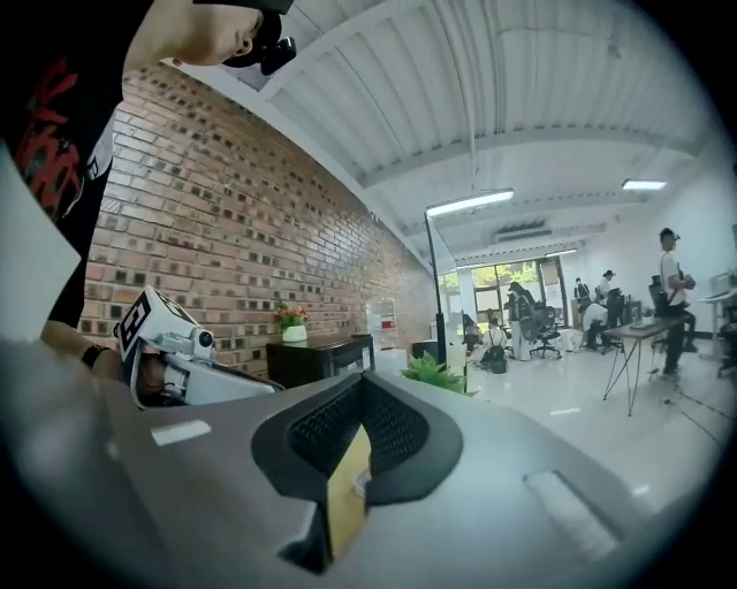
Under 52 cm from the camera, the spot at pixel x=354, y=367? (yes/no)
No
